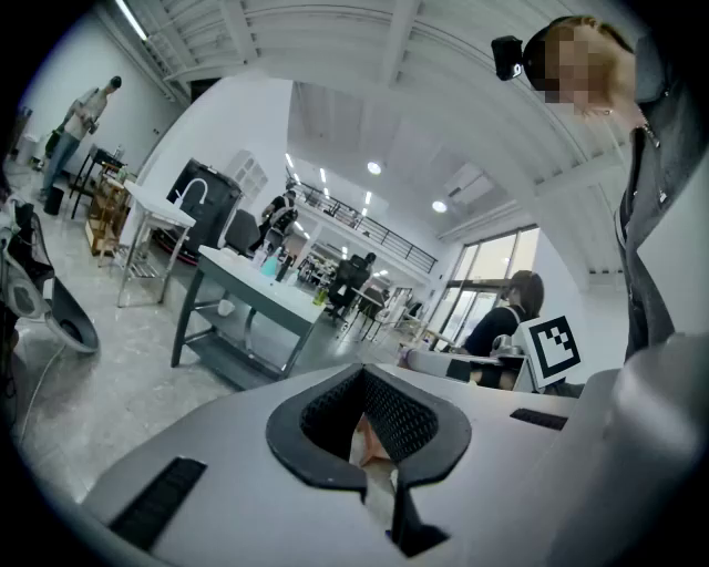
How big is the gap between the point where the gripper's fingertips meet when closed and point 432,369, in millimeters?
97

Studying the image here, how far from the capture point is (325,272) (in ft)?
22.180

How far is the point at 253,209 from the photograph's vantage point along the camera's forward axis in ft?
11.598

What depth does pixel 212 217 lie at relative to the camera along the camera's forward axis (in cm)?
140.5

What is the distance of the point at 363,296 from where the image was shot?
247.0 cm

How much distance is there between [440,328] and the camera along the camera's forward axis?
512.5 cm

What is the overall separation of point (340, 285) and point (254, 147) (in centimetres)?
327.4

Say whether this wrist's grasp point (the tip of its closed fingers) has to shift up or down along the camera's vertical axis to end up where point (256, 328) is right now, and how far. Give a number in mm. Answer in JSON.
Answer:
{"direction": "down", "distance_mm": 251}

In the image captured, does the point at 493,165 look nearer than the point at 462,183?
Yes

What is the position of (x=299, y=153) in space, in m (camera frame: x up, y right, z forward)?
(6.068, -2.793, 6.504)

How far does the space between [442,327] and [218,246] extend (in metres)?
5.916

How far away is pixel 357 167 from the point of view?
6.521m

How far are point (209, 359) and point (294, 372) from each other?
54.2 centimetres

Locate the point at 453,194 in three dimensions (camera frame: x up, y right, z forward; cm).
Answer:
(272.1, 290.5, 444.0)

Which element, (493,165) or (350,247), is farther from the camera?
(350,247)

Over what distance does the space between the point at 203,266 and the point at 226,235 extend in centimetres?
128.6

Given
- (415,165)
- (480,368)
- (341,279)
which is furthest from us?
(415,165)

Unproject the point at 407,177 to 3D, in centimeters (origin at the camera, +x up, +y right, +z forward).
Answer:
(430.4, 196.0, 611.1)

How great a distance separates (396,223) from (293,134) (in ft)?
20.851

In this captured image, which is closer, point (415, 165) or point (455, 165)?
point (455, 165)

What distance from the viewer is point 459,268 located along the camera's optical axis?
5.897 metres

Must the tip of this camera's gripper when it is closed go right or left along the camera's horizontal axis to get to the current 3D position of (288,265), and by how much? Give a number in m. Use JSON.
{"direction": "left", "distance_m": 0.459}

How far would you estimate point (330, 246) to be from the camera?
753.6cm

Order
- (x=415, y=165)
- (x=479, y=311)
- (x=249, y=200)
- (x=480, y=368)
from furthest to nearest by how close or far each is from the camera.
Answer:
(x=415, y=165), (x=479, y=311), (x=249, y=200), (x=480, y=368)

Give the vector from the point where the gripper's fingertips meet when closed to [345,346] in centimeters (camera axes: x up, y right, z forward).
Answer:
(-74.2, -18.4, 190.4)

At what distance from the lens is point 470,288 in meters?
4.701

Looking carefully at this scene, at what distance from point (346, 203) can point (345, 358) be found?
7496mm
